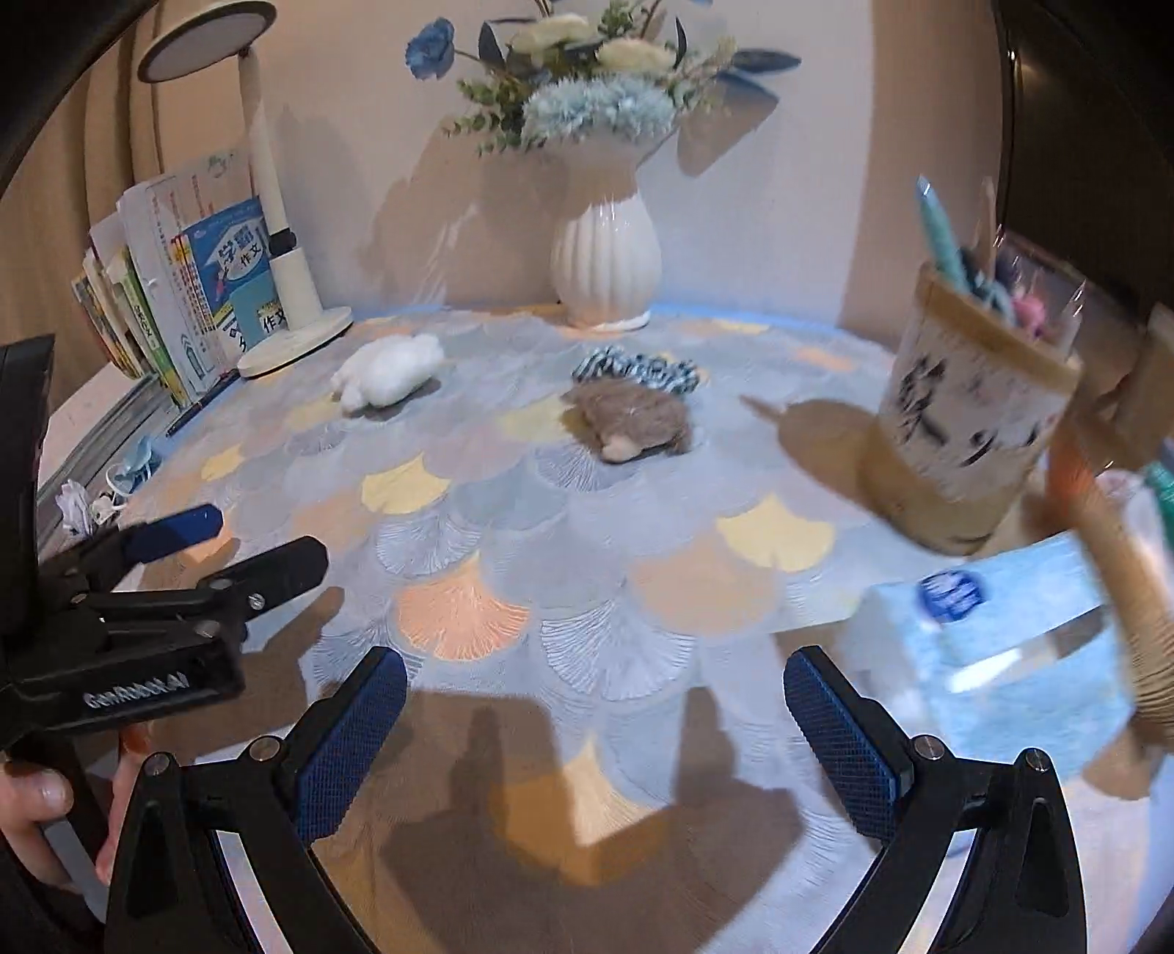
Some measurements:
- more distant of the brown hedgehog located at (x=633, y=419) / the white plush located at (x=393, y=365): The white plush.
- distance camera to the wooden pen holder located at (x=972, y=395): 13.0 cm.
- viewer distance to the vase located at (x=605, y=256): 30.0 cm.
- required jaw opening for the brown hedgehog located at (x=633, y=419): 5.1 cm.
